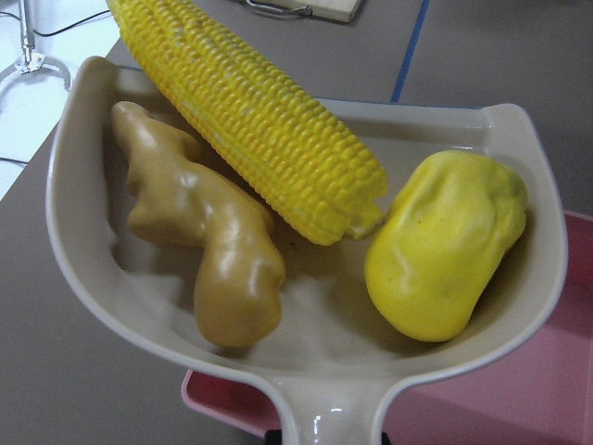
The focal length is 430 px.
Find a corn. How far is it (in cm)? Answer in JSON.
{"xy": [289, 147], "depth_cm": 17.4}
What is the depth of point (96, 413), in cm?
39.5
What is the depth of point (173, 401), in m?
0.396
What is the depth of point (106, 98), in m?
0.219
